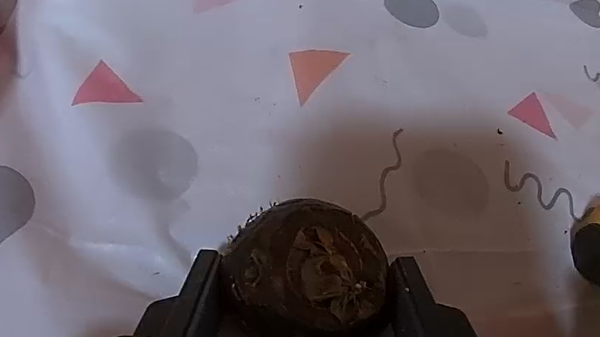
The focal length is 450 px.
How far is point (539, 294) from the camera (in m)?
0.126
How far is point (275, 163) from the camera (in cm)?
14.8
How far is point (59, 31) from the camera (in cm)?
17.1
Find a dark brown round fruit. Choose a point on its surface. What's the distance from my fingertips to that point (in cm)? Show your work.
Where the fingertips would meet: pixel (302, 263), depth ~ 13.1 cm
Dark brown round fruit: pixel (306, 269), depth ~ 10.5 cm
Ahead = object depth - fingertip depth = 10.5 - 13.1 = -2.6 cm
Right of the fingertips ~ 0.1 cm
Down from the fingertips ~ -0.6 cm
Distance = sqrt(ahead**2 + right**2 + down**2) = sqrt((-2.6)**2 + 0.1**2 + (-0.6)**2) = 2.7 cm
